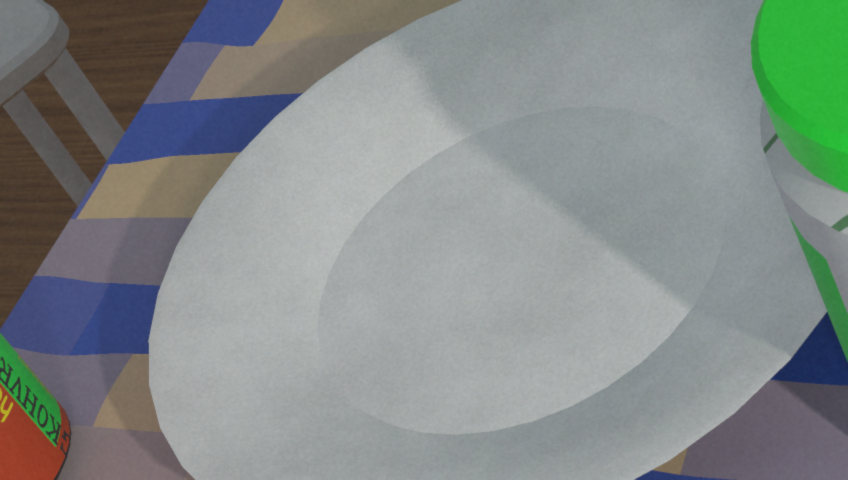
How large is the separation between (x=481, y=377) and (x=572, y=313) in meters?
0.027

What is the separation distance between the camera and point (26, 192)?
233.8cm

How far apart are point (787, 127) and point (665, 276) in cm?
12.9

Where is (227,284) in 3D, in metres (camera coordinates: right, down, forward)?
(-0.053, 0.012, 0.506)

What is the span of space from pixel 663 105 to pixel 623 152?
17 mm

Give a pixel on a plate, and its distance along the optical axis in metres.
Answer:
(489,256), 0.485 metres

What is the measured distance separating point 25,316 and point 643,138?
19.2 cm

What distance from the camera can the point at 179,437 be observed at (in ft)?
1.519

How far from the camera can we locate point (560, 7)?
1.730 feet

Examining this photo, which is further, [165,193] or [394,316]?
[165,193]

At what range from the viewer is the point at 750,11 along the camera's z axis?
490 millimetres

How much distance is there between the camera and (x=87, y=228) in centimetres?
57.5

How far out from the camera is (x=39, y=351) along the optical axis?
54.2 centimetres

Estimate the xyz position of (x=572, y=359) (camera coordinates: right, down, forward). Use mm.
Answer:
(35, 28, 448)

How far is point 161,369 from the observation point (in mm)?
484

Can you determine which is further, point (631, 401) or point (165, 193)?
point (165, 193)

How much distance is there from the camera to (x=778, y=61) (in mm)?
336

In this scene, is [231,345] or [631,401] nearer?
[631,401]
